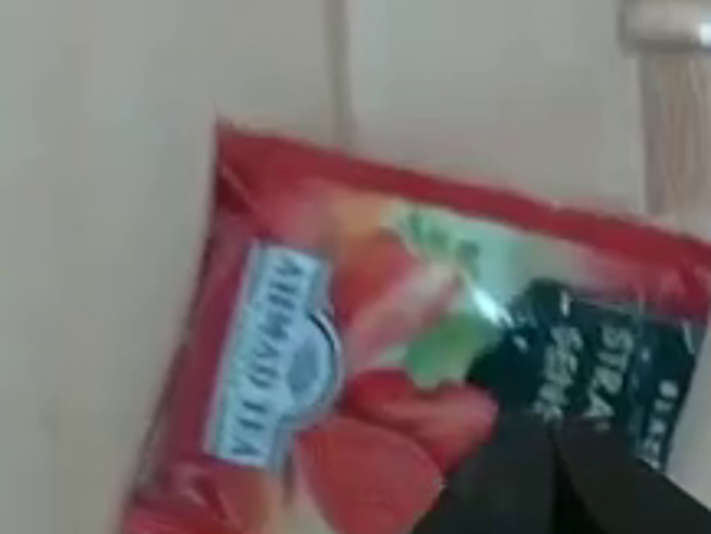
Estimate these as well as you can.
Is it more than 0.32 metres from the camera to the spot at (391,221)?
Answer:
No.
